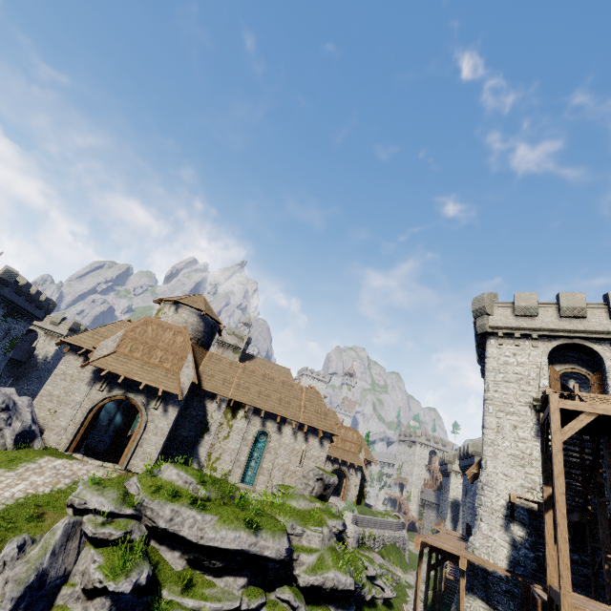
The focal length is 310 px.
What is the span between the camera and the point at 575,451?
522 inches

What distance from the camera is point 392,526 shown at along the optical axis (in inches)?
1478

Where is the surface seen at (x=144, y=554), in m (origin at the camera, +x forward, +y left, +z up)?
(12.11, 6.38, -9.86)

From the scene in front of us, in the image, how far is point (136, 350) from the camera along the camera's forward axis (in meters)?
20.6

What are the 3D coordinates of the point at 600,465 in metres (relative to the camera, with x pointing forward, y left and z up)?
(13.45, -12.97, -7.04)

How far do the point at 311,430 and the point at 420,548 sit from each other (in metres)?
10.7

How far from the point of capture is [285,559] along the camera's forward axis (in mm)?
14320

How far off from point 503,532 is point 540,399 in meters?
7.95

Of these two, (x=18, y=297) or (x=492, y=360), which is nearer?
(x=492, y=360)

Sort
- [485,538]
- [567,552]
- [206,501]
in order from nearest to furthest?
1. [567,552]
2. [206,501]
3. [485,538]

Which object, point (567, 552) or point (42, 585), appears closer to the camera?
point (567, 552)

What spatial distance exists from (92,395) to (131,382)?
7.25 feet

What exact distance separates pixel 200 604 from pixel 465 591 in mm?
13455

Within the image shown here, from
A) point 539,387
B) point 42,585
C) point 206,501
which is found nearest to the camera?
point 42,585

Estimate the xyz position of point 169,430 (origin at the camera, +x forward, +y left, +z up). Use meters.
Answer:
(19.48, 8.68, -7.95)

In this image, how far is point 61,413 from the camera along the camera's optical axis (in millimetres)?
18188

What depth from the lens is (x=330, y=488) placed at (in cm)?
2102

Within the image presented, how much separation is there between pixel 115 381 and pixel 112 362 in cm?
126

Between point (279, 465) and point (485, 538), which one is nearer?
point (485, 538)

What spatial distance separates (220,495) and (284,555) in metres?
4.04

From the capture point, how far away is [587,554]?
1530 centimetres

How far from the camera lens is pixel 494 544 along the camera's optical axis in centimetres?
1661

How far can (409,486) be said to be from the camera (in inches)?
3127
